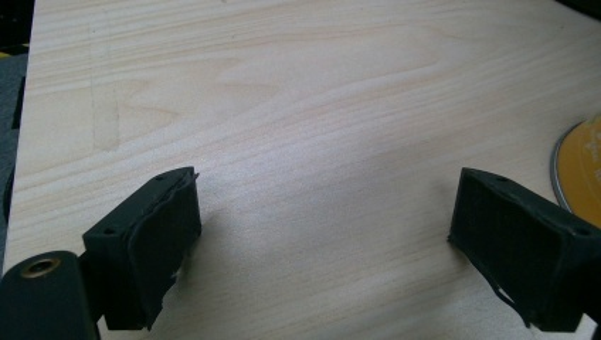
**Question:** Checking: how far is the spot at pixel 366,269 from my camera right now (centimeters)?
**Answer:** ~9.7 cm

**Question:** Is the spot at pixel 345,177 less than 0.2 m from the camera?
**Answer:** Yes

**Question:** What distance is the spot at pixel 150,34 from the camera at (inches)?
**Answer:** ~5.7 in

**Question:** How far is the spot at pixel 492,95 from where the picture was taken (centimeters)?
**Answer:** ~13.1 cm

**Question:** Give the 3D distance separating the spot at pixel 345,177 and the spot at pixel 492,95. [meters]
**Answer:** ~0.077 m

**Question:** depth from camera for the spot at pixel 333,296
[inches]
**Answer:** ~3.7 in

